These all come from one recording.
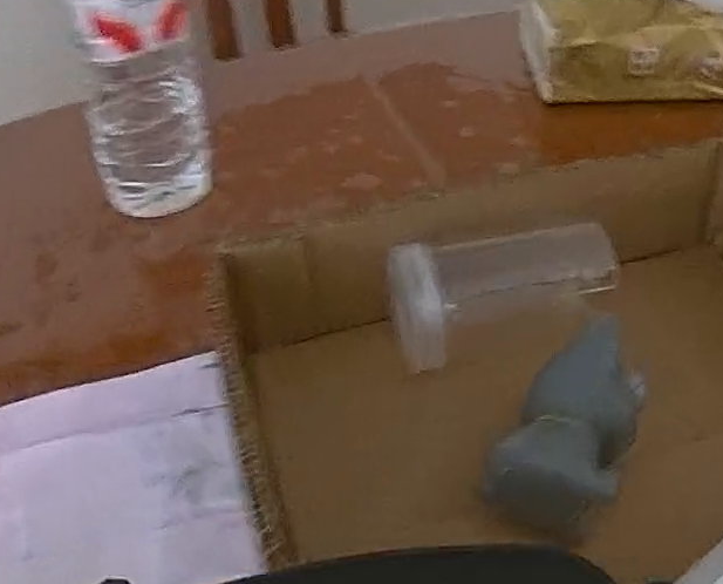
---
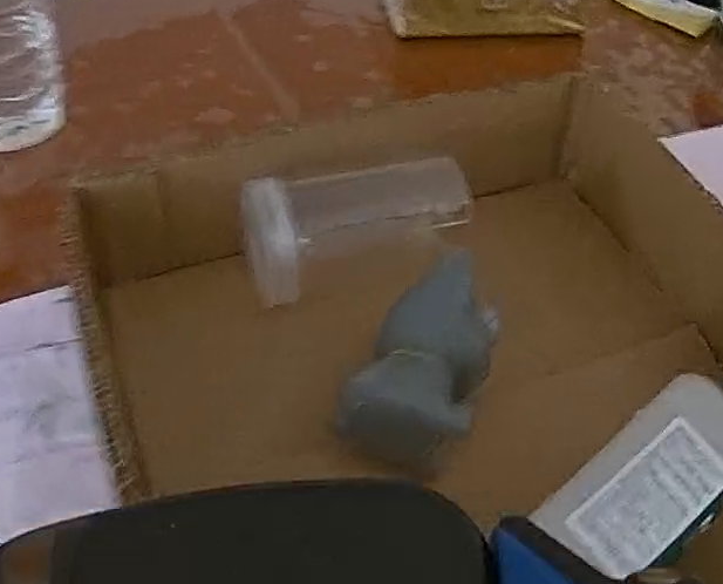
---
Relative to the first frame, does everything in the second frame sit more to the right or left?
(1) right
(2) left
2
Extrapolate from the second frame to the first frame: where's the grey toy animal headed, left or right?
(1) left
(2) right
2
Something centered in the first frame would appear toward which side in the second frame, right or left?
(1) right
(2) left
2
